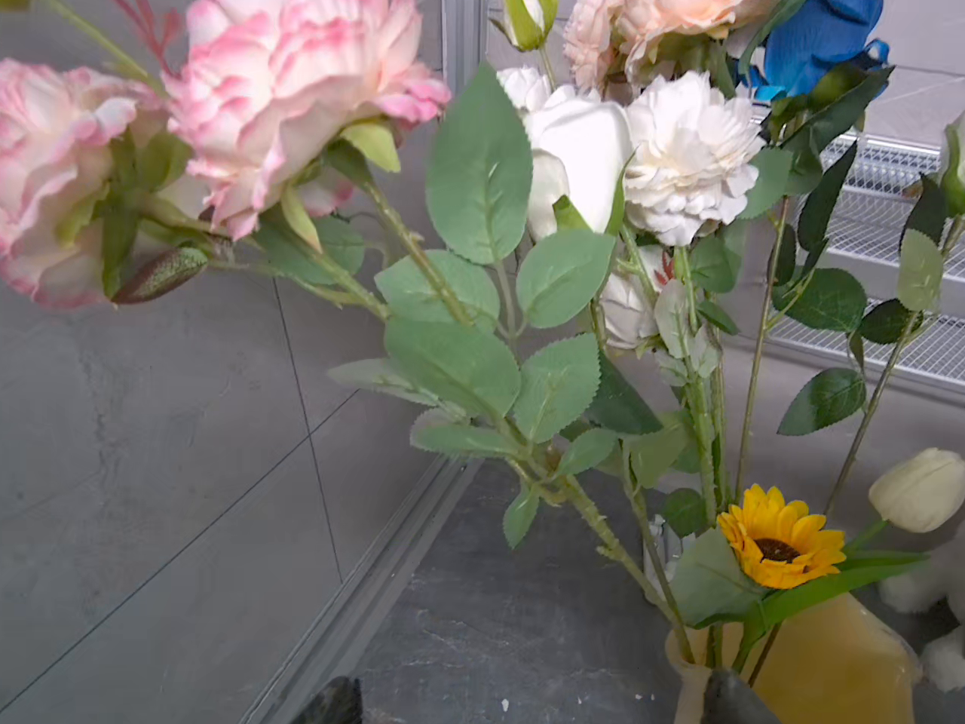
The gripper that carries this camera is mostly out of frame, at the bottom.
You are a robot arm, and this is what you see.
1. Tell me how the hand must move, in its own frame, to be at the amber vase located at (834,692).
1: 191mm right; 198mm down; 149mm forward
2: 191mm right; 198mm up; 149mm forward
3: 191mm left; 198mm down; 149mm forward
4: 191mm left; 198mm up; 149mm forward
1
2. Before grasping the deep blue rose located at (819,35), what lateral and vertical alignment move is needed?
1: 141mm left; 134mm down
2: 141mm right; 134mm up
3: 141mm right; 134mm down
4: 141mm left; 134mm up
2
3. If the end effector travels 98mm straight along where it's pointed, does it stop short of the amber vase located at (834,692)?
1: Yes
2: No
1
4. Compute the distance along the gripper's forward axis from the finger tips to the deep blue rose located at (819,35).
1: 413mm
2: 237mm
2
